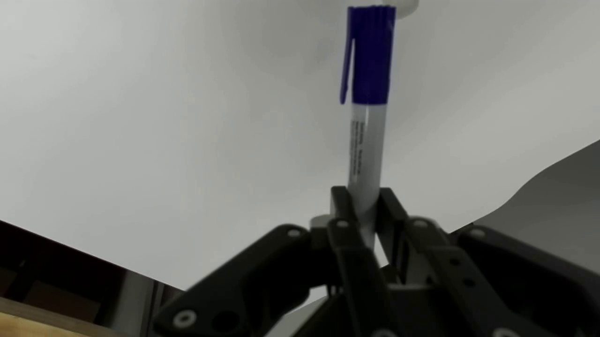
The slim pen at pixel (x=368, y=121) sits 6 inches from the camera.
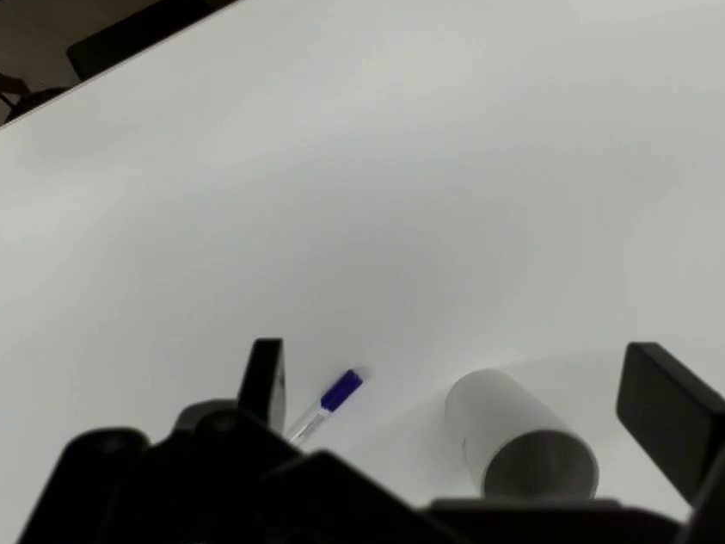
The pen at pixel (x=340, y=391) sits 21 inches from the camera.
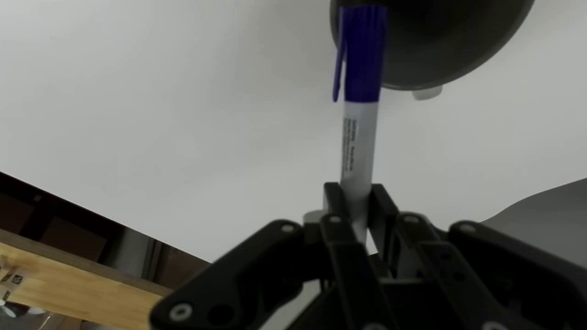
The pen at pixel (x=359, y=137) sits 6 inches from the camera.
